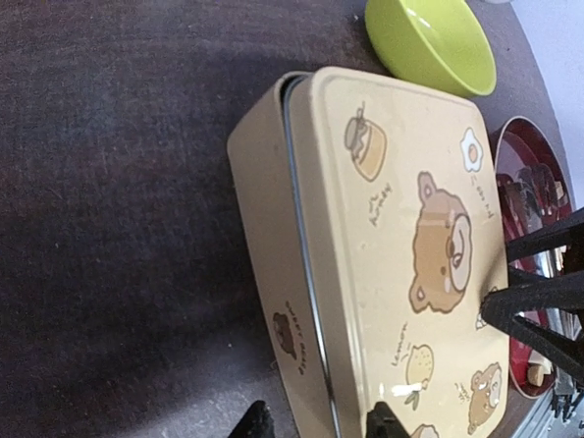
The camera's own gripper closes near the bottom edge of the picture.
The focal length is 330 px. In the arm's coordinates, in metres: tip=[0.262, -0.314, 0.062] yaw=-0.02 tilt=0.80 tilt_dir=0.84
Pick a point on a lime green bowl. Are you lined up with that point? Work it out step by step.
Lime green bowl: pixel (413, 49)
Going straight down, the gripper lands at: (252, 378)
Error right in the image ≈ 0.068 m
Error up in the image ≈ 0.173 m
Image right, in the arm's axes = (cos(yaw), sin(yaw)) = (cos(-0.02), sin(-0.02)) = (1.000, -0.020)
Image up, in the arm's axes = (-sin(yaw), cos(yaw)) = (0.020, 1.000)
Move = error right × image right + error up × image up = 0.068 × (1.000, -0.020) + 0.173 × (0.020, 1.000) = (0.071, 0.172) m
Goal = tip + move = (0.262, -0.314) + (0.071, 0.172) = (0.333, -0.142) m
Length of the move = √(0.071² + 0.172²) = 0.186 m
Lined up (within 0.02 m)? 0.186 ≥ 0.02, so no
